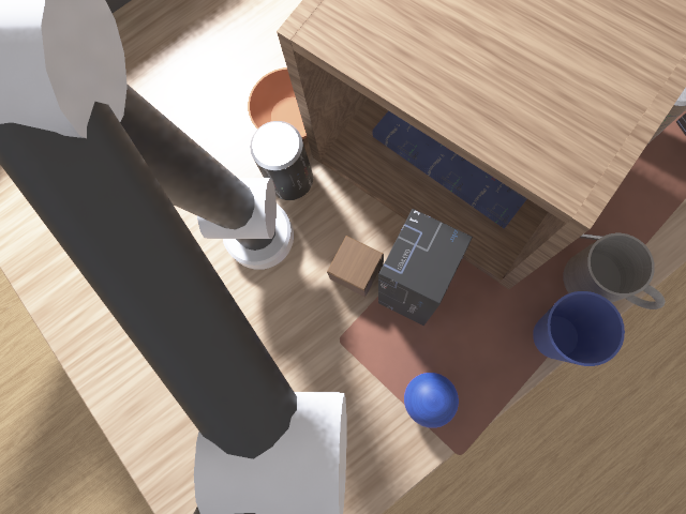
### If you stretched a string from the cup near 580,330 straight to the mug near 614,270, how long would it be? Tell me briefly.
About 9.8 centimeters.

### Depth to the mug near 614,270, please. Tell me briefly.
It's about 74.0 centimeters away.

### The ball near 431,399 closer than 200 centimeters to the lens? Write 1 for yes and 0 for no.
1

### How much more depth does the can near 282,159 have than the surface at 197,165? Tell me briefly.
25.3 centimeters.

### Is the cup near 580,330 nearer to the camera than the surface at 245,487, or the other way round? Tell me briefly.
The surface at 245,487 is the nearer one.

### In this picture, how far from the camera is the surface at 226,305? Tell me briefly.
28.8 centimeters.

